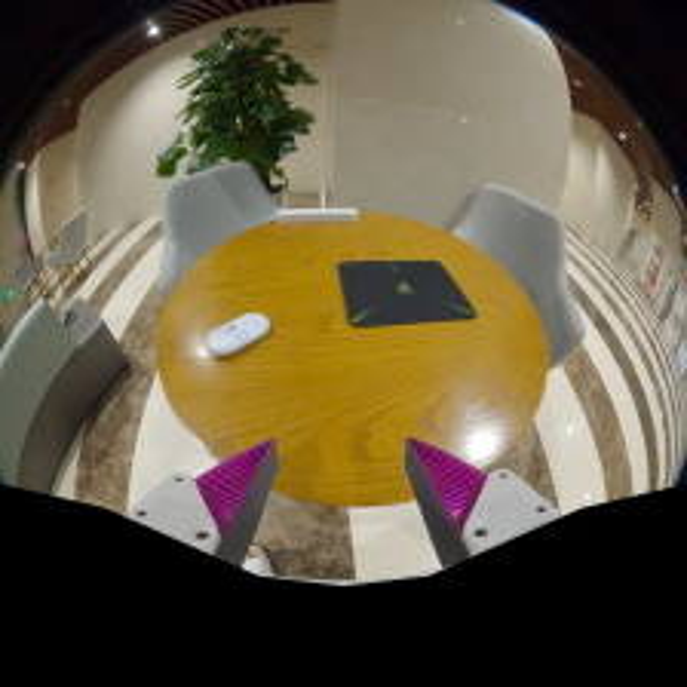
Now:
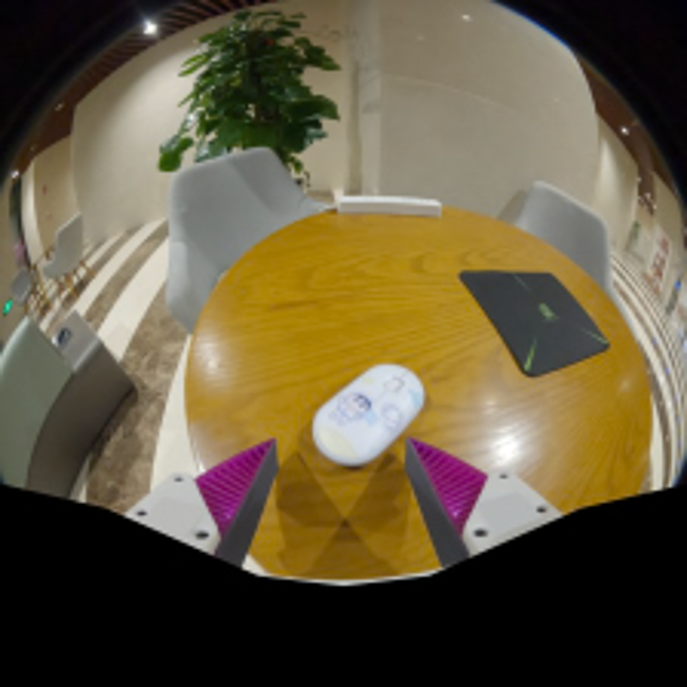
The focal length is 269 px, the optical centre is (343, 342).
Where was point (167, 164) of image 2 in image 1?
[163, 171]
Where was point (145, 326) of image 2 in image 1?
[141, 313]
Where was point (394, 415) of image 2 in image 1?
[245, 334]
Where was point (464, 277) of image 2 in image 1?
[340, 266]
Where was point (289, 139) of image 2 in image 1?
[267, 152]
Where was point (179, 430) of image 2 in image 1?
[164, 398]
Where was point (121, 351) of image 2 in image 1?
[118, 334]
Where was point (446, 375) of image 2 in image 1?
[291, 321]
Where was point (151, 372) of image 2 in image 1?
[144, 351]
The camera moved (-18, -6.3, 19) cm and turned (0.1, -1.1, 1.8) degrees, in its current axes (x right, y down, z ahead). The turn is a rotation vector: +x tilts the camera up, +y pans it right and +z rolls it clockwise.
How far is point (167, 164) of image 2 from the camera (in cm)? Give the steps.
In image 1: (163, 171)
Lens distortion: too large to triangulate
Depth by eye ≈ 103.7 cm
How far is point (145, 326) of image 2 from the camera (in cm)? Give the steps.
In image 1: (141, 313)
Lens distortion: too large to triangulate
Depth by eye ≈ 144.1 cm
